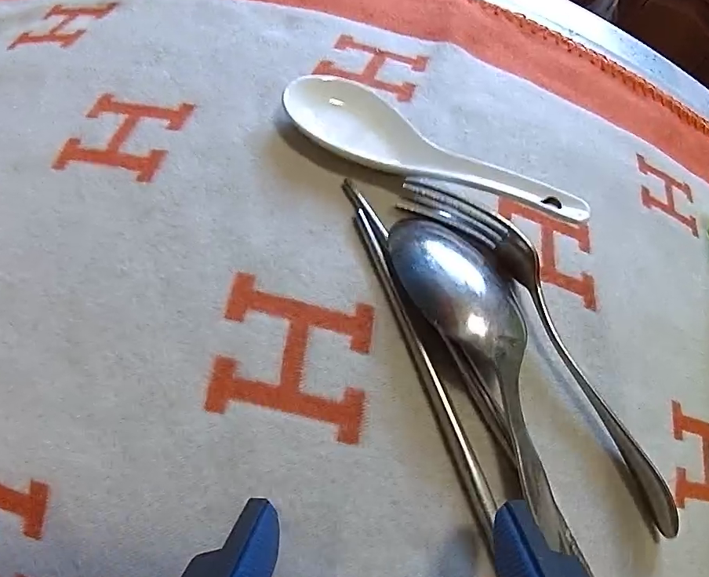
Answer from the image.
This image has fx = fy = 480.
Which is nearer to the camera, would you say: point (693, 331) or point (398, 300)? Point (398, 300).
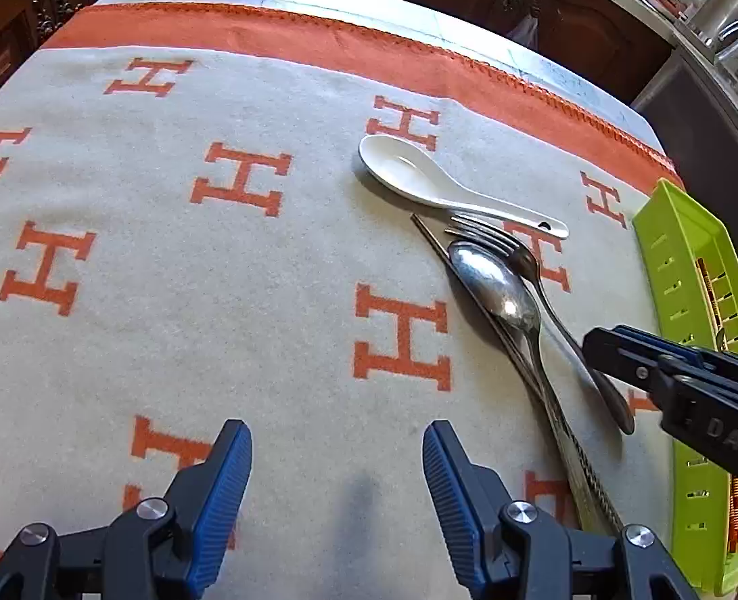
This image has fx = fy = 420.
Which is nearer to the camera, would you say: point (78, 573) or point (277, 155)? Point (78, 573).
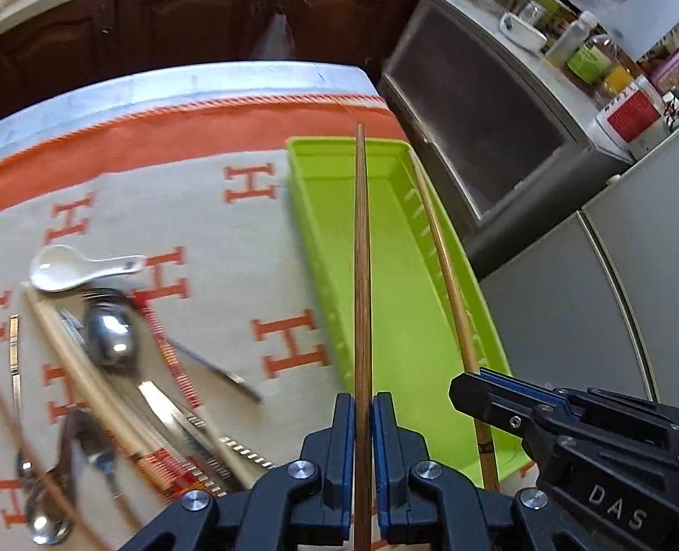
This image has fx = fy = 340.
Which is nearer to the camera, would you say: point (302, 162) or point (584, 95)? Point (302, 162).
